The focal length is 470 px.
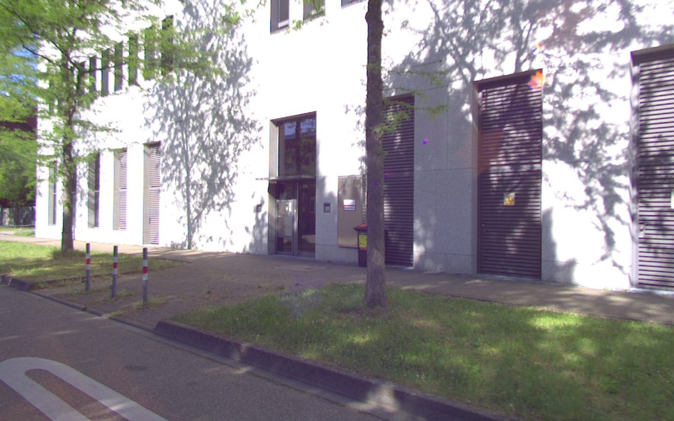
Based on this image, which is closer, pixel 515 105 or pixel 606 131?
pixel 606 131

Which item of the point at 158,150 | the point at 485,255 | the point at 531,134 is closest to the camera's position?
the point at 531,134

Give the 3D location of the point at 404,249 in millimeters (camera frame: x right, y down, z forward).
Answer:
(1704, 962, 11720)

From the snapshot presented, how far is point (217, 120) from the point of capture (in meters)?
16.7

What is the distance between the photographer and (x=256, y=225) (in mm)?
15128

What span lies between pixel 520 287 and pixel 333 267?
16.9ft

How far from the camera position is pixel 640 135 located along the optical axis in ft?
27.7

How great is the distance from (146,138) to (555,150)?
1686 cm

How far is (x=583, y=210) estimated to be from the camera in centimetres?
880

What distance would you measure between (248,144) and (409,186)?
6.30 m

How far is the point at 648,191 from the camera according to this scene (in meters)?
8.34

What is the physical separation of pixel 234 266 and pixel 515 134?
7995mm

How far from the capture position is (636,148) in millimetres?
8491

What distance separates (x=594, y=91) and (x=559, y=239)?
280 cm

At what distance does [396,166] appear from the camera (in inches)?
467

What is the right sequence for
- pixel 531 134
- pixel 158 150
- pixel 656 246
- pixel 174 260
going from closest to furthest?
1. pixel 656 246
2. pixel 531 134
3. pixel 174 260
4. pixel 158 150

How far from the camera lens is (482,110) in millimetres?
10453

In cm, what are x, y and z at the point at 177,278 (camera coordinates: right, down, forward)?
(-384, 158, 1117)

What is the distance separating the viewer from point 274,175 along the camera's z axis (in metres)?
14.9

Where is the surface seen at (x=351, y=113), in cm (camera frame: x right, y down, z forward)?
(38, -256, 1257)

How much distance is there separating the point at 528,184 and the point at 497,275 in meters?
2.02

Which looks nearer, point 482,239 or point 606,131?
point 606,131

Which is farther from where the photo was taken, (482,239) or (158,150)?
(158,150)
